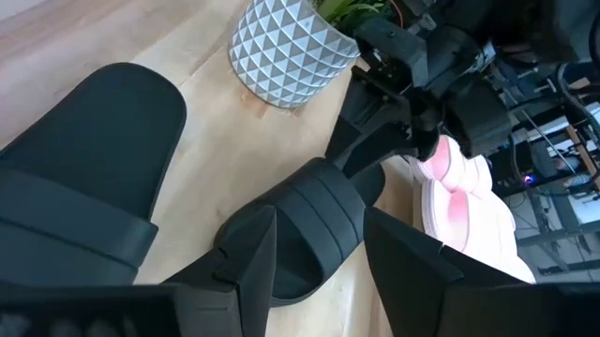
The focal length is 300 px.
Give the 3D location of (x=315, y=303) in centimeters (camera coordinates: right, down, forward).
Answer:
(1.7, 13.1, 29.3)

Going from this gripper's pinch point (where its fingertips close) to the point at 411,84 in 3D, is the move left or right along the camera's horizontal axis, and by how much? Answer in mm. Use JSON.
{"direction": "right", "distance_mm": 72}

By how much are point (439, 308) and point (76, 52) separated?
1.030ft

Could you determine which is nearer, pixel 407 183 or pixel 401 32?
pixel 401 32

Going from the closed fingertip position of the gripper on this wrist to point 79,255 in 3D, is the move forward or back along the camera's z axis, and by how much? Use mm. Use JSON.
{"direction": "forward", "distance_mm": 39}

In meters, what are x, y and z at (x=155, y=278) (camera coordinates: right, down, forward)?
(-0.102, 0.080, 0.219)

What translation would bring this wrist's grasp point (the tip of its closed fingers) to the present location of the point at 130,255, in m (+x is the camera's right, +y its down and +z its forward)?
(-0.100, 0.029, 0.055)

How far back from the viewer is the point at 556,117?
3.601 m

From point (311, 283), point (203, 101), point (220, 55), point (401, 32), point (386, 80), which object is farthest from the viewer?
point (220, 55)

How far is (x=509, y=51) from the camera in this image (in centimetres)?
23.1

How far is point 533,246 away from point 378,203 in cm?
350.2

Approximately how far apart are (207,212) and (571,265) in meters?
4.014

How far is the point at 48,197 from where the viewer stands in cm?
15.3

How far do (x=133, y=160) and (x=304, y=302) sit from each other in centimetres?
19.2

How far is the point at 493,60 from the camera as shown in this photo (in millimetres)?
252

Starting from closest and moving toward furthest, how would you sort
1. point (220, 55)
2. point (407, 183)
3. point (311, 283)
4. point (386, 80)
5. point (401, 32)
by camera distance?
point (401, 32), point (386, 80), point (311, 283), point (220, 55), point (407, 183)

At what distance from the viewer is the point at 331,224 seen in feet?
0.868

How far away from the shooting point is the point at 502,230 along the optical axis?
384 millimetres

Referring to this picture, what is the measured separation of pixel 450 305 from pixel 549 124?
4685 millimetres

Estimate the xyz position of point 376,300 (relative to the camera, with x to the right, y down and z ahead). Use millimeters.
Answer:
(88, 150, 344)

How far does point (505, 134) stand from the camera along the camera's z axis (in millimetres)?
236

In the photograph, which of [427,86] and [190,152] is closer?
[427,86]

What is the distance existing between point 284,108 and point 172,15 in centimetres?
16.4

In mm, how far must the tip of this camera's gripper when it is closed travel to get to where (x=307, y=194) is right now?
156

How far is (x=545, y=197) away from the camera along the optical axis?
3.075 metres

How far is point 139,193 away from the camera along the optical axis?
0.696 feet

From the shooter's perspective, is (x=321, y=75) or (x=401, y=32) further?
(x=321, y=75)
